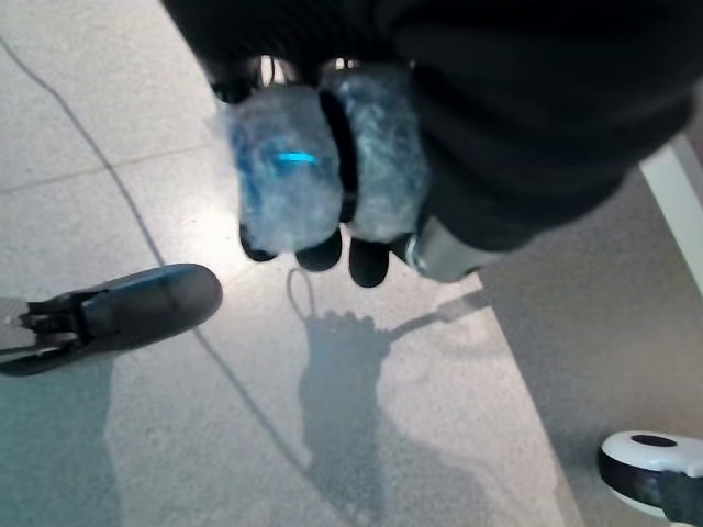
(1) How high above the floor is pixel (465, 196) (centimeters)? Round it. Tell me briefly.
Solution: It's 31 cm up.
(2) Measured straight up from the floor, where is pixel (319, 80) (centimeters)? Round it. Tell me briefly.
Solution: Its height is 30 cm.
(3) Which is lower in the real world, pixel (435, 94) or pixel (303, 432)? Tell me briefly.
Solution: Pixel (303, 432) is lower.
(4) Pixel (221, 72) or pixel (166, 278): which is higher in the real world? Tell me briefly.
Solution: Pixel (221, 72) is higher.
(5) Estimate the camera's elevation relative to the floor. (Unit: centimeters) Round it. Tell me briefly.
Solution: It's 38 cm up.
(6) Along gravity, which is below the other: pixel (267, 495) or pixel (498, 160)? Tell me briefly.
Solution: Pixel (267, 495) is lower.
